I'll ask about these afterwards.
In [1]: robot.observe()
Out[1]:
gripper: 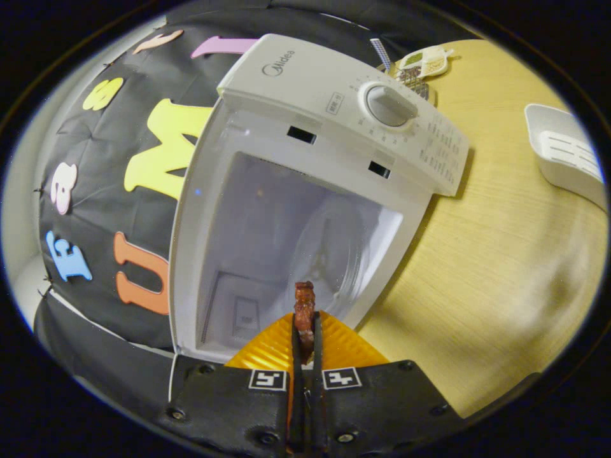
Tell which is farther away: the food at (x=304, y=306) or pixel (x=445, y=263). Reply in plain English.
Pixel (x=445, y=263) is more distant.
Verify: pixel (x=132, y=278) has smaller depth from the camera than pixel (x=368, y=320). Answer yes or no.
No
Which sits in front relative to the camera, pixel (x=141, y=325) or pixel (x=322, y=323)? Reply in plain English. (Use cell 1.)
Pixel (x=322, y=323) is closest.
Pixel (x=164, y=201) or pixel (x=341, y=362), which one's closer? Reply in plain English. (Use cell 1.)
Pixel (x=341, y=362) is closer.
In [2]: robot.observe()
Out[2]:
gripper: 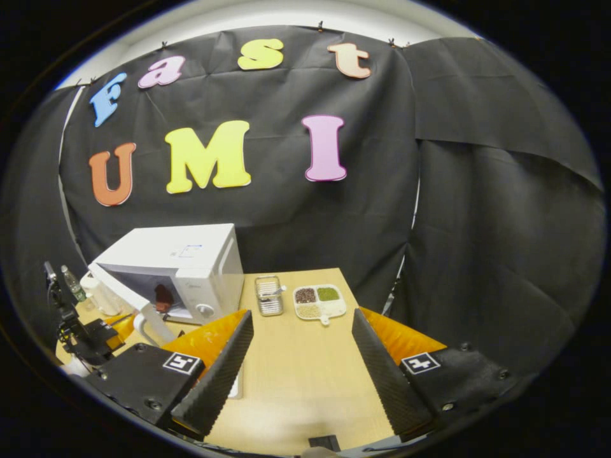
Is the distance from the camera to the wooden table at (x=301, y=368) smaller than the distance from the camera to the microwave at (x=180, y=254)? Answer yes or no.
Yes
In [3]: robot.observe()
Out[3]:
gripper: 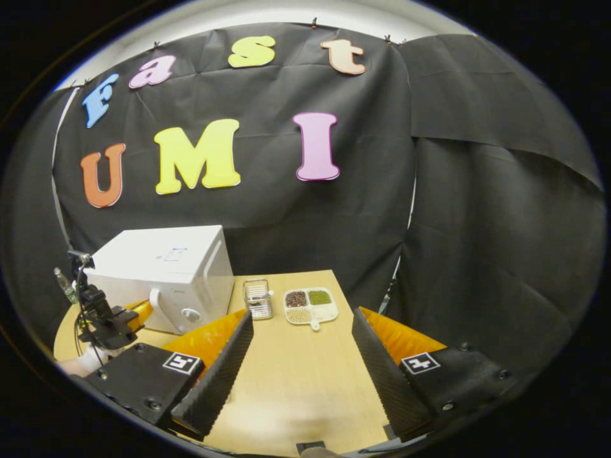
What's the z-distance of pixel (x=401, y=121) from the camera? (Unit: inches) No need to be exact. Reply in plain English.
The camera is 28 inches from pixel (x=401, y=121).
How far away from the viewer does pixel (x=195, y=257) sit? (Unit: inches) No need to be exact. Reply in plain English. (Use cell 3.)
17 inches or so.
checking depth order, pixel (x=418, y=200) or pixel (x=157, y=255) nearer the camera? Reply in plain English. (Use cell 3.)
The nearer one is pixel (x=157, y=255).
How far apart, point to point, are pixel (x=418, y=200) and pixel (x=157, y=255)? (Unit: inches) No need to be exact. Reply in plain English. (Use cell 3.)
About 40 inches.
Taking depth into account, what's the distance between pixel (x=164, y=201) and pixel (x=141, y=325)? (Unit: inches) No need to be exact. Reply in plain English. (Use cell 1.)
Just about 23 inches.
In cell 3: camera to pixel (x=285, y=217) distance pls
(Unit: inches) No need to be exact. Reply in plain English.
Approximately 31 inches.
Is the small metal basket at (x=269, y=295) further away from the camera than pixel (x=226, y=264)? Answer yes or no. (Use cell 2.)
Yes
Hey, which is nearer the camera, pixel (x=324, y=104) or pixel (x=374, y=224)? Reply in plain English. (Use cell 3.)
Pixel (x=324, y=104), I think.
